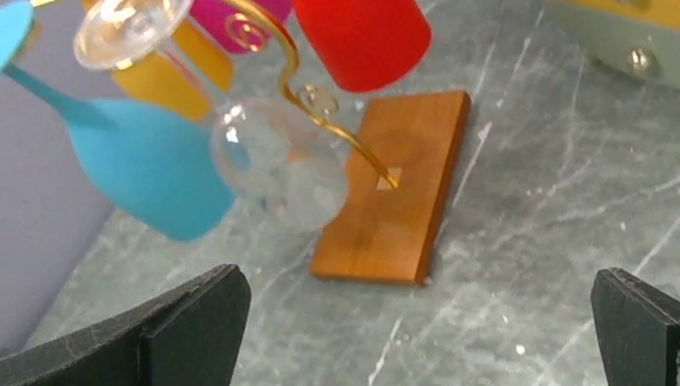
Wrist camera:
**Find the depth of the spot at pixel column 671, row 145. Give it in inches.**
About 18.5 in from the camera.

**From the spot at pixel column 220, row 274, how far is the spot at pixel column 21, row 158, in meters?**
Around 0.762 m.

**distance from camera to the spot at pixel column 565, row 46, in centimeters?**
The depth is 59.0 cm.

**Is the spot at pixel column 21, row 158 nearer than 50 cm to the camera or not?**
no

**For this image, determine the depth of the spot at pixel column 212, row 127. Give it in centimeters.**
Roughly 38.3 cm.

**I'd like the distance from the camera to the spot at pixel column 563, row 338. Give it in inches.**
17.4 in, roughly.

